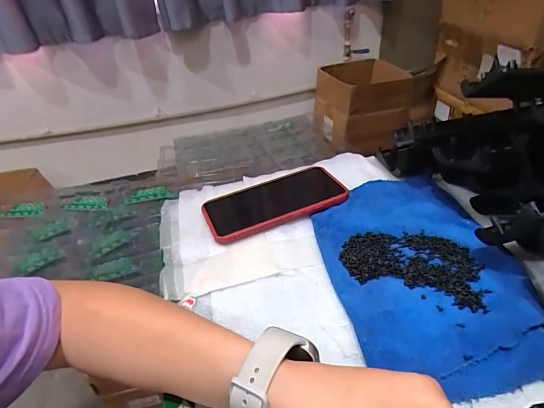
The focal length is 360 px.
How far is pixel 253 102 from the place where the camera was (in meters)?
1.741

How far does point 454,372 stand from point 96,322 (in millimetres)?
266

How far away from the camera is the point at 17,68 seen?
1.342 metres

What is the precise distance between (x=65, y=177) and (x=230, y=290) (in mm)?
1503

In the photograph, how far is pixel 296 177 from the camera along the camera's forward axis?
470 millimetres

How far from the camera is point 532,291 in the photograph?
29.9 cm

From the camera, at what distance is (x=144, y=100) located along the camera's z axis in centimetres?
155.0

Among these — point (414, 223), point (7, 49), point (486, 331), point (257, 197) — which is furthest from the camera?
point (7, 49)

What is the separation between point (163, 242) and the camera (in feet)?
1.374

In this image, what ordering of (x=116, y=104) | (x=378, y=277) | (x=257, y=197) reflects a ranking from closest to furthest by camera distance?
(x=378, y=277), (x=257, y=197), (x=116, y=104)

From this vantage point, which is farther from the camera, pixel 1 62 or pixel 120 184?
pixel 1 62

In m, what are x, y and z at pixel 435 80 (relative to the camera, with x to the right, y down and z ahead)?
(0.758, -0.574, 1.684)

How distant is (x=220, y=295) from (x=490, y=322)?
0.229 meters

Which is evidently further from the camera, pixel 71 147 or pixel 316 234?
pixel 71 147

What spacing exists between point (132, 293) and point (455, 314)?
0.270 metres

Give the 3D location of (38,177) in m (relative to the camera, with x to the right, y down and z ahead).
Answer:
(-0.944, -0.106, 1.472)

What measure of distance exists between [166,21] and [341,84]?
29.28 inches

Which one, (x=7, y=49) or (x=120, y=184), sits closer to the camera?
(x=120, y=184)

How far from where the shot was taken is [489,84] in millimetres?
312

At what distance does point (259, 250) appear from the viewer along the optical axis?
1.255ft

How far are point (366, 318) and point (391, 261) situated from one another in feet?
0.239

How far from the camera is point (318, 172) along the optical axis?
0.468 metres

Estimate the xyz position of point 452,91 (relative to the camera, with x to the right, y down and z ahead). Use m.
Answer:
(0.805, -0.501, 1.620)
